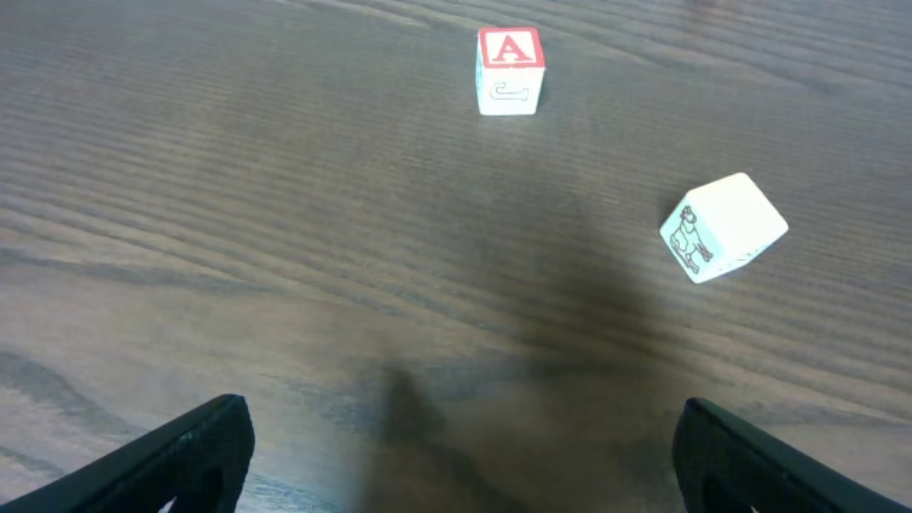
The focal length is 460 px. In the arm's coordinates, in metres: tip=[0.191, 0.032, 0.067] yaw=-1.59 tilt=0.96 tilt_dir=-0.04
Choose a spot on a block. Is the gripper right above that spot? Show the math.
Block: pixel (723, 225)
Going straight down, the gripper lands at: (450, 459)
Gap right in the picture ≈ 0.103 m
Gap up in the picture ≈ 0.081 m
Picture right, in the arm's axes = (cos(yaw), sin(yaw)) = (cos(-1.59), sin(-1.59)) = (-0.019, -1.000)
Picture up, in the arm's axes = (-sin(yaw), cos(yaw)) = (1.000, -0.019)
Move = gap right × picture right + gap up × picture up = 0.103 × (-0.019, -1.000) + 0.081 × (1.000, -0.019) = (0.079, -0.105) m
Target = tip + move = (0.191, 0.032) + (0.079, -0.105) = (0.270, -0.073) m
Length of the move = √(0.079² + (-0.105)²) = 0.131 m
Lined up (within 0.02 m)? 0.131 ≥ 0.02, so no
